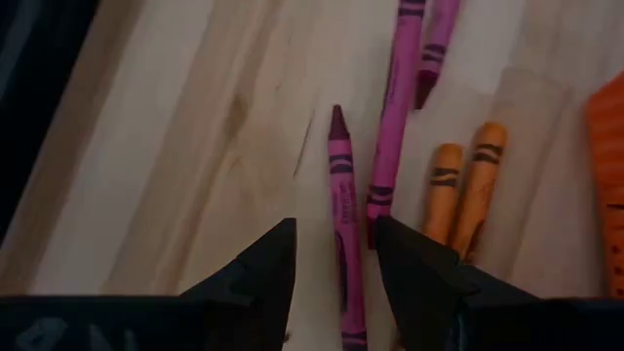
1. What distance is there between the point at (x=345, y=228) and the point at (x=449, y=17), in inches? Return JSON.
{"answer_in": 3.3}
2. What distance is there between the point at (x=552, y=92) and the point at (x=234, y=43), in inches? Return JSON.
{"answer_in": 4.6}
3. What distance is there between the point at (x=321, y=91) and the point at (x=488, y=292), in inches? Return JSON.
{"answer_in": 3.3}
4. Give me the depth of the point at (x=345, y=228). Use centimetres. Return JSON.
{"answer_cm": 10.7}
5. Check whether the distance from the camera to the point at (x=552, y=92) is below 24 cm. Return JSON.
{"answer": true}
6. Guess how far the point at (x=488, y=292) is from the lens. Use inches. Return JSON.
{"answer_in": 2.3}
